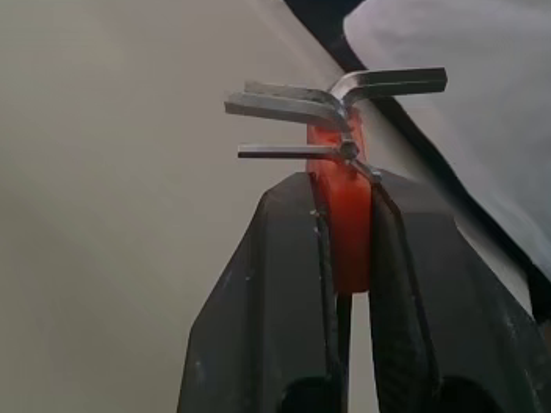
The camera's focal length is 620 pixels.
**Question:** How far does point (482, 121) sit from the loose hex key at pixel (395, 82)?
(A) 52.7 centimetres
(B) 30.8 centimetres
**Answer:** A

**Question:** Between the hex key holder at pixel (343, 210) and point (287, 44), how far is it?
(A) 47.1 centimetres
(B) 77.6 centimetres
(C) 28.6 centimetres
(D) 17.4 centimetres
**Answer:** A

**Question:** Find how much deeper the loose hex key at pixel (395, 82) is than point (188, 387) in this image.
(A) 3.8 centimetres
(B) 18.5 centimetres
(C) 10.9 centimetres
(D) 6.4 centimetres
**Answer:** A

**Question:** For the log: distance between point (470, 202) and point (188, 387)?
(A) 60.2 centimetres
(B) 15.2 centimetres
(C) 30.3 centimetres
(D) 119.7 centimetres
**Answer:** A

**Question:** From where this photo was taken, how far away is the hex key holder at pixel (343, 210)?
(A) 5.0 centimetres
(B) 2.8 centimetres
(C) 15.8 centimetres
(D) 8.9 centimetres
**Answer:** D

**Question:** Which sits closer to the camera, point (360, 33) or point (287, 44), in this frame?
(A) point (287, 44)
(B) point (360, 33)
**Answer:** A

**Question:** If I'm looking through this camera, how far away is point (482, 121)?
(A) 15.5 centimetres
(B) 7.9 centimetres
(C) 30.4 centimetres
(D) 59.4 centimetres
**Answer:** D

